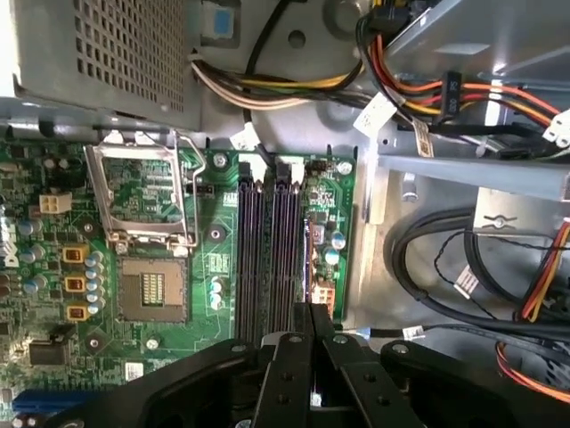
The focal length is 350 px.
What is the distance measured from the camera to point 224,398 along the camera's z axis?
0.338 feet

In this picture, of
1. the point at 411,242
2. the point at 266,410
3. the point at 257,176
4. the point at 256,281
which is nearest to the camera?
the point at 266,410

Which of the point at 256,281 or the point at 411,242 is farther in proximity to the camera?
the point at 411,242

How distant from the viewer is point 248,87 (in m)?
0.188

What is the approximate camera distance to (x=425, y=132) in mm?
173

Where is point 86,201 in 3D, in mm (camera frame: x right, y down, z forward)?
(-115, -9, 202)

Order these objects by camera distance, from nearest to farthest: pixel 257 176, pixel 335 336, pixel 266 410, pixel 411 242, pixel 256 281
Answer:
pixel 266 410, pixel 335 336, pixel 257 176, pixel 256 281, pixel 411 242

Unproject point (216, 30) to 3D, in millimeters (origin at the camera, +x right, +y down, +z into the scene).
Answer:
(-38, -105, 195)

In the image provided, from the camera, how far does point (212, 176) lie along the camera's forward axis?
0.664ft

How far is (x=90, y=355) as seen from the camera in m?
0.221

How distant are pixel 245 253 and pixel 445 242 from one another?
0.130 metres

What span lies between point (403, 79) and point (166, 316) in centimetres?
19.7

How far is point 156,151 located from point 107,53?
0.289ft

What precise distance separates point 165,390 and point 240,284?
0.124 metres

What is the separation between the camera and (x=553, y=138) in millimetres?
108

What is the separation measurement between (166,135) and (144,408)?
136mm

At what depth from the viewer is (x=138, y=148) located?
0.173 meters

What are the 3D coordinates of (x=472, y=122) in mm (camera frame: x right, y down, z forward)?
(110, -57, 207)

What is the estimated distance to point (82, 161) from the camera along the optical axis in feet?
0.645

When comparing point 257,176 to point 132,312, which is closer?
point 257,176

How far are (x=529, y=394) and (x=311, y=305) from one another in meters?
0.093

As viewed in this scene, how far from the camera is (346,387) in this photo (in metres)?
0.088

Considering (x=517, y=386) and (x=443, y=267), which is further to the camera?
(x=443, y=267)
